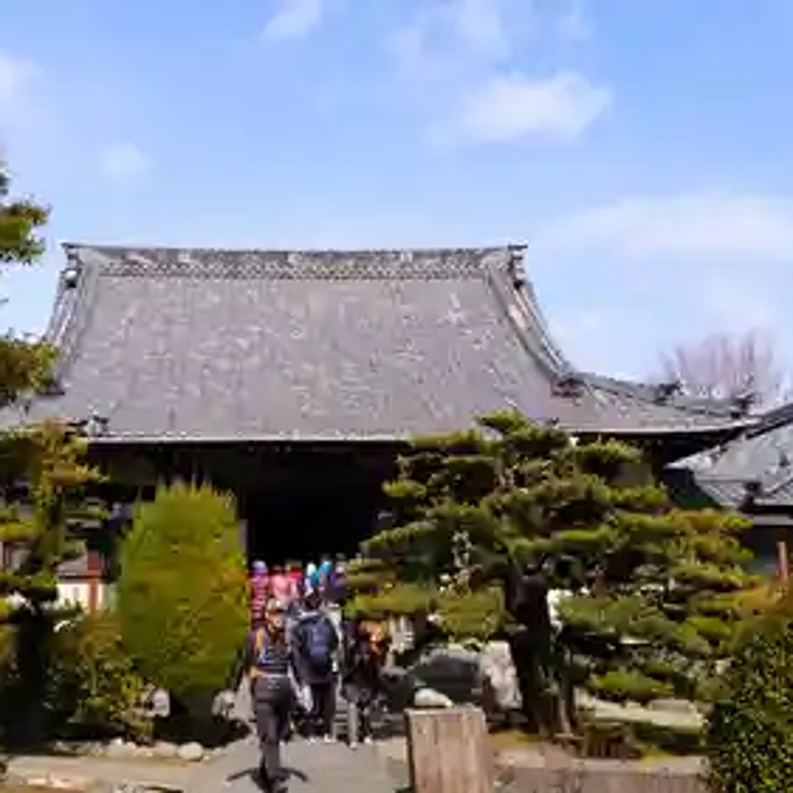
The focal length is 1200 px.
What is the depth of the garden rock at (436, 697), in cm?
1013.3
